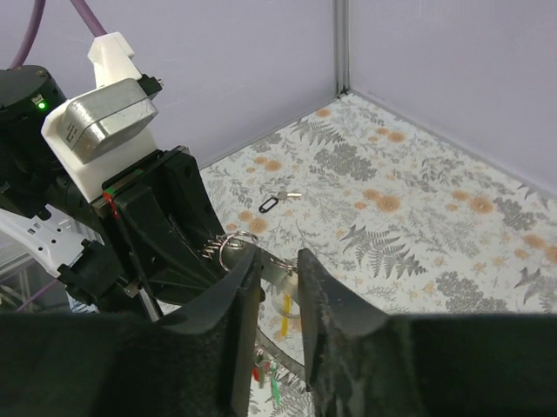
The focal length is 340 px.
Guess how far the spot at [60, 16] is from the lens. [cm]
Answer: Approx. 57.3cm.
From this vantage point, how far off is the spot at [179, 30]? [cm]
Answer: Approx. 68.7cm.
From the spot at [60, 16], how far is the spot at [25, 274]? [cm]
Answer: Approx. 52.0cm.
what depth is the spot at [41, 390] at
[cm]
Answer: Approx. 3.0cm.
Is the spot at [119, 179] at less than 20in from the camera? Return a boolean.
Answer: True
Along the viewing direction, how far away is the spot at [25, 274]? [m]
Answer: Approx. 0.724m.
